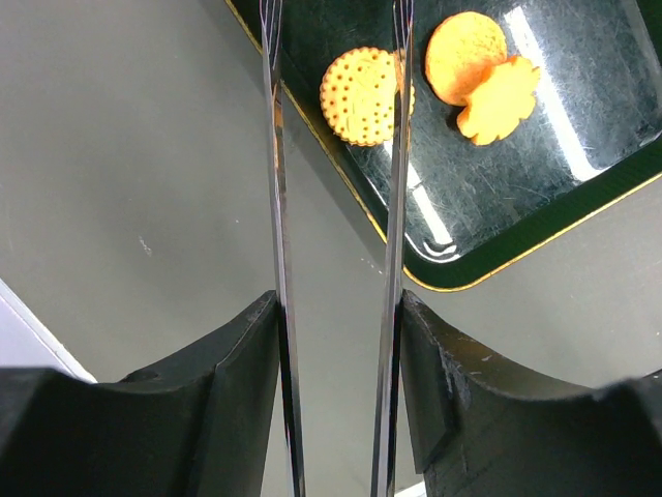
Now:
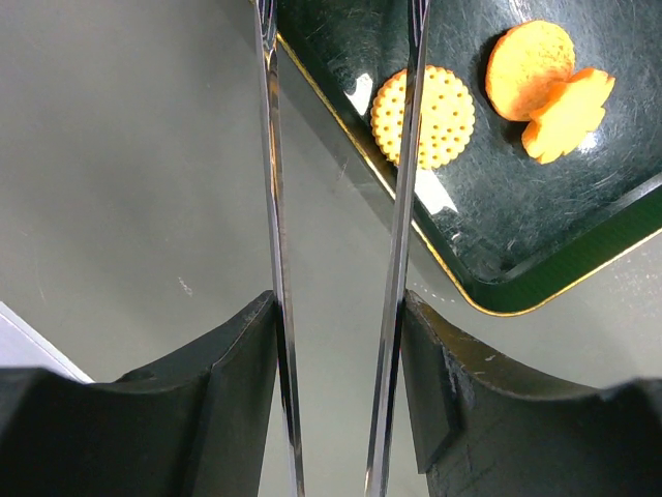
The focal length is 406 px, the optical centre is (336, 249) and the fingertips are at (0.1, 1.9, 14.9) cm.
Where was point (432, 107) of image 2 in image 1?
[375, 85]
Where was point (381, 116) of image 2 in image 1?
[327, 91]
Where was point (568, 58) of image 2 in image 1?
[500, 48]
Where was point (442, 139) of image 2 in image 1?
[383, 116]
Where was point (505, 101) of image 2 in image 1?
[443, 85]
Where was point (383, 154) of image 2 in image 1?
[330, 128]
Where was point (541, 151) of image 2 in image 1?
[474, 132]
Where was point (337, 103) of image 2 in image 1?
[287, 75]
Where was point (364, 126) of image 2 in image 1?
[314, 101]
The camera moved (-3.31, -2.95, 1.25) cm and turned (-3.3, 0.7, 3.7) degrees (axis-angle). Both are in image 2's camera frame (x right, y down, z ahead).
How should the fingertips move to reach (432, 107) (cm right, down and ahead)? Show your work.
In image 1: (375, 85)
Lens distortion: small
With the camera's turn undone = (375, 85) rotated by (3.3, -0.7, -3.7) degrees = (359, 55)
Shift in x = 359 - 432 = -73 px
Pixels from centre = 359 - 336 = 23 px
Depth = (focal length * move right - pixels from centre * move ahead) / shift = (406 * (-3.31) - 23 * 1.25) / (-73) = (-1343.86 - 28.75) / (-73) = -1372.61 / (-73) = 18.8 cm
Right of the camera = (x - centre x) * depth / focal length = (432 - 336) * 18.8 / 406 = 4.4 cm
Down from the camera = (y - centre y) * depth / focal length = (107 - 249) * 18.8 / 406 = -6.6 cm
From the fingertips = (right, down, depth) - fingertips = (4.4, -6.6, 18.8) - (0.1, 1.9, 14.9) = (4.3, -8.5, 3.9) cm
Between the fingers? no
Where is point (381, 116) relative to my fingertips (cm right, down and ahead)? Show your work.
In image 1: (327, 91)
Lens distortion: small
With the camera's turn undone = (327, 91) rotated by (3.3, -0.7, -3.7) degrees = (311, 64)
Shift in x = 311 - 381 = -70 px
Pixels from centre = 311 - 336 = -25 px
Depth = (focal length * move right - pixels from centre * move ahead) / shift = (406 * (-3.31) - (-25) * 1.25) / (-70) = (-1343.86 - (-31.25)) / (-70) = -1312.61 / (-70) = 18.8 cm
Right of the camera = (x - centre x) * depth / focal length = (381 - 336) * 18.8 / 406 = 2.1 cm
Down from the camera = (y - centre y) * depth / focal length = (116 - 249) * 18.8 / 406 = -6.2 cm
From the fingertips = (right, down, depth) - fingertips = (2.1, -6.2, 18.8) - (0.1, 1.9, 14.9) = (2.0, -8.1, 3.9) cm
Between the fingers? no
